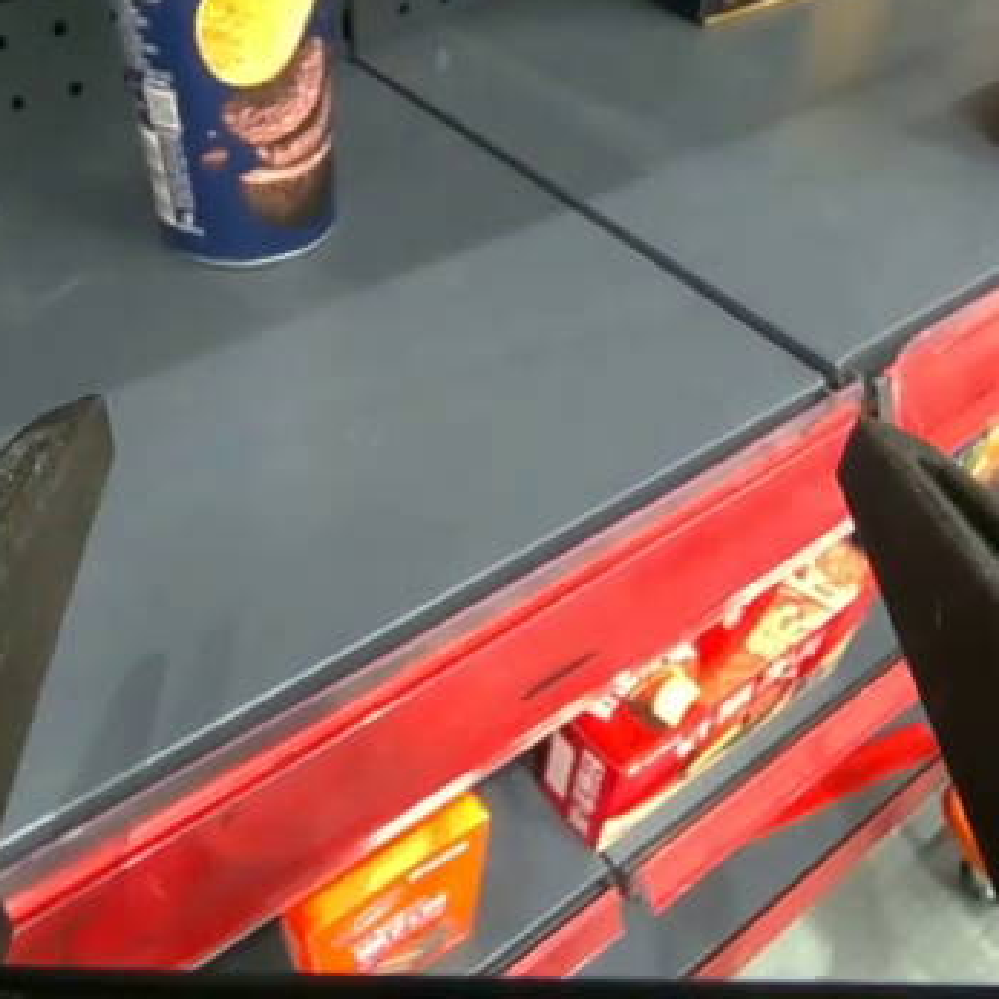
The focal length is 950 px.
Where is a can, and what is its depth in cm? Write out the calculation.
Pixel: (223, 21)
Edge pixels: (136, 115), (332, 107)
Apparent size = √((332 − 136)² + (115 − 107)²) = 196 px
Physical size ≈ 5.6 cm
Depth = focal length × physical size / apparent size = 950 × 5.6 / 196 = 27.1 cm
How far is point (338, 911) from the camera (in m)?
0.424
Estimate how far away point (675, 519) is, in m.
0.245
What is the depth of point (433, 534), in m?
0.228
